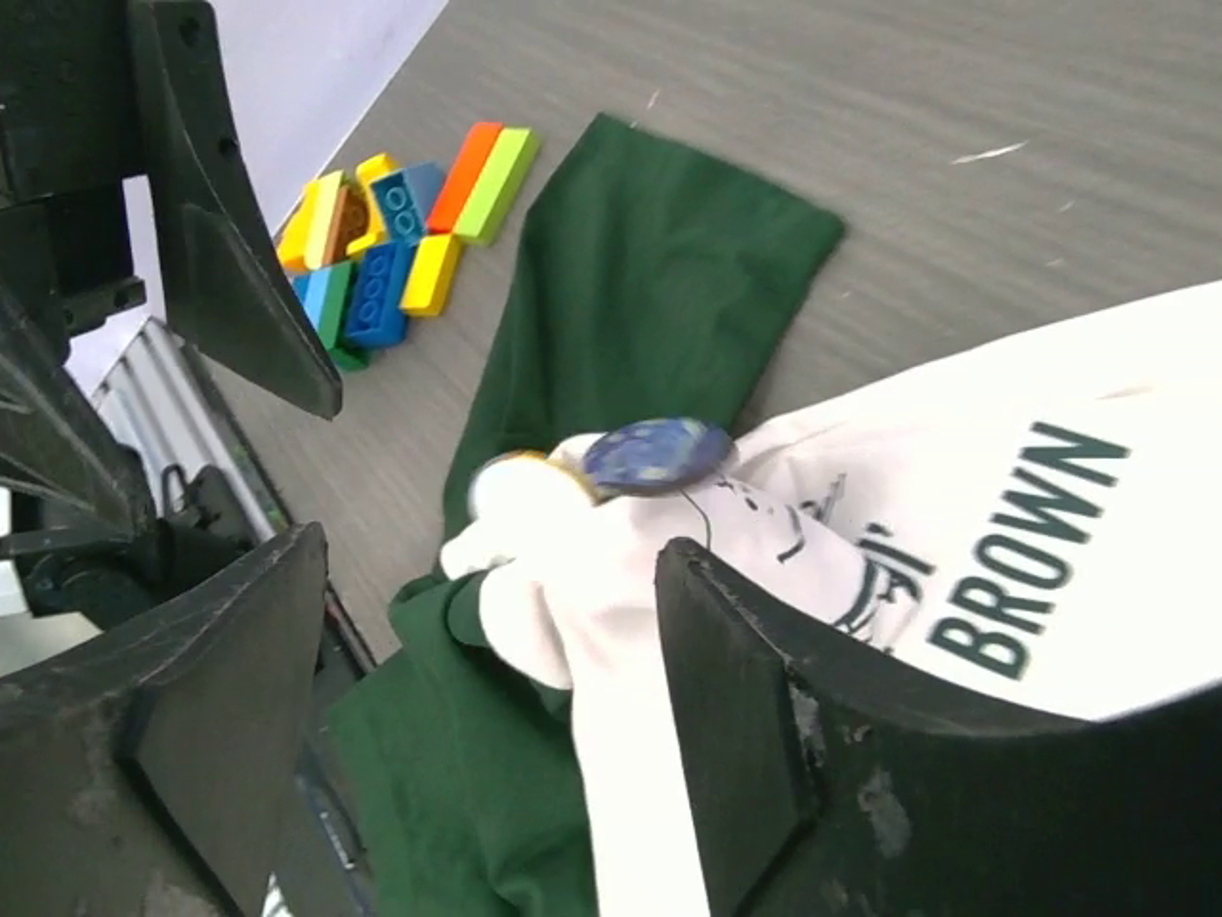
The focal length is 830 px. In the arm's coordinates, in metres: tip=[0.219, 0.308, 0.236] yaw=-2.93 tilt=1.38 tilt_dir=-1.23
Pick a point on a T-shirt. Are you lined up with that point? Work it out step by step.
T-shirt: pixel (1219, 383)
Going straight down, the gripper lands at: (819, 717)
Offset right in the picture: about 0.147 m
Offset up in the picture: about 0.093 m
Picture right, in the arm's axes = (cos(yaw), sin(yaw)) = (cos(-2.93), sin(-2.93)) = (-0.978, -0.210)
Picture up, in the arm's axes = (-sin(yaw), cos(yaw)) = (0.210, -0.978)
Move = offset right * picture right + offset up * picture up = 0.147 * (-0.978, -0.210) + 0.093 * (0.210, -0.978) = (-0.124, -0.122) m
Goal = tip + move = (0.219, 0.308) + (-0.124, -0.122) = (0.095, 0.186) m
Length of the move = sqrt((-0.124)^2 + (-0.122)^2) = 0.174 m
Lined up (within 0.02 m)? 0.174 >= 0.02, so no
